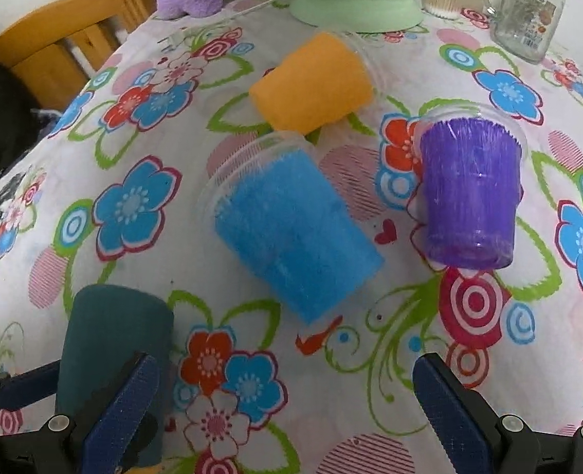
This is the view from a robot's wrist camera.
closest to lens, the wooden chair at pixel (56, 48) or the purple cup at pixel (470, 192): the purple cup
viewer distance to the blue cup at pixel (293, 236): 14.0cm
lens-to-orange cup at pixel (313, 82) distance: 19.4cm
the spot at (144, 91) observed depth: 30.8cm
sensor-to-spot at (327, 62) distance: 18.9cm
